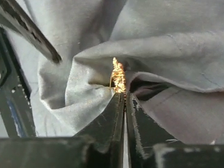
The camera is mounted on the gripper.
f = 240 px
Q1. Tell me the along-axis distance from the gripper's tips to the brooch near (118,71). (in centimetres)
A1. 1.6 centimetres

